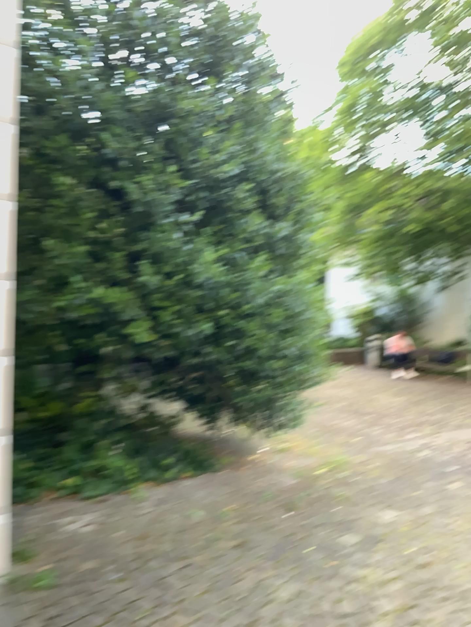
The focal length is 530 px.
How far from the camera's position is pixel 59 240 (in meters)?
3.42

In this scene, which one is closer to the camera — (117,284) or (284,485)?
(117,284)

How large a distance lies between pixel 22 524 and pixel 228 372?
1687mm

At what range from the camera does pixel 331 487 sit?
13.7 ft

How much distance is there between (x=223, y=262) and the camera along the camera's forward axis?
386 centimetres

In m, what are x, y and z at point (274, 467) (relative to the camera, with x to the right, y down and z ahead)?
(0.35, 1.42, 4.61)

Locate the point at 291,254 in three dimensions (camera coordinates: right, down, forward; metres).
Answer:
(0.47, -0.43, 4.30)

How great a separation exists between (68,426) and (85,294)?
1441mm

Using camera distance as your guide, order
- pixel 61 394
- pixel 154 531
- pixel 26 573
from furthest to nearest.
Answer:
pixel 61 394
pixel 154 531
pixel 26 573

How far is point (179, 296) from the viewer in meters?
3.61

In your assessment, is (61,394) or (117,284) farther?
(61,394)

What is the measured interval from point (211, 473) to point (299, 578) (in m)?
1.79

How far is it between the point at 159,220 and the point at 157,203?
13 cm

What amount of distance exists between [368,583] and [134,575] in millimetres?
1173

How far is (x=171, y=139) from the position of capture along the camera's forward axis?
10.9 ft

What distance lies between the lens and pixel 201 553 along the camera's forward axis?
114 inches

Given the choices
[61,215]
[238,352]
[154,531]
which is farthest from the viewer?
[238,352]

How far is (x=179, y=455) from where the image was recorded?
4551mm

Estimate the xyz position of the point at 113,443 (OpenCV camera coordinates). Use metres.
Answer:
(-1.02, 1.15, 4.42)

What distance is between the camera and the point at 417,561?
117 inches

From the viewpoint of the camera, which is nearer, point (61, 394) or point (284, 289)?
point (284, 289)

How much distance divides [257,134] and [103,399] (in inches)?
98.4

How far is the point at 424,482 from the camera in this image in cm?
443
